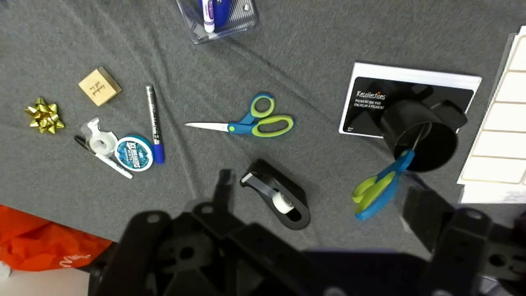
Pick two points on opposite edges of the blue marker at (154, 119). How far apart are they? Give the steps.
True size ≈ 15.9 cm
Edges: (150, 85), (160, 163)
Size in the image = sqrt((160 - 150)^2 + (163 - 85)^2) = 79 px
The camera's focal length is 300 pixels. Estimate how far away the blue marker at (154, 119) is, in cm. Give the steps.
Distance = focal length * true size / size in the image = 300 * 15.9 / 79 = 60.4 cm
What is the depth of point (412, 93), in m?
0.49
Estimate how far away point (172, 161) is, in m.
0.62
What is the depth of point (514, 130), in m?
0.51
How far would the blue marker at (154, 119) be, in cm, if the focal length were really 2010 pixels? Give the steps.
Distance = focal length * true size / size in the image = 2010 * 15.9 / 79 = 404.5 cm
